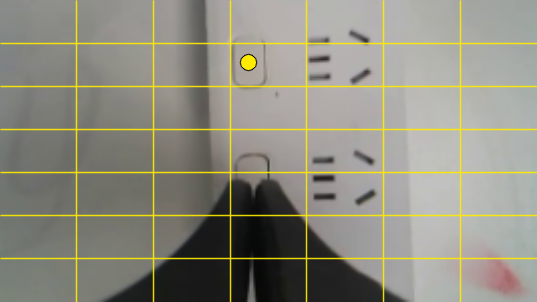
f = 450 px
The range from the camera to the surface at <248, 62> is 15.7 cm.
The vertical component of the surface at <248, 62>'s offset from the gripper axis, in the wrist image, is 3.4 cm up.
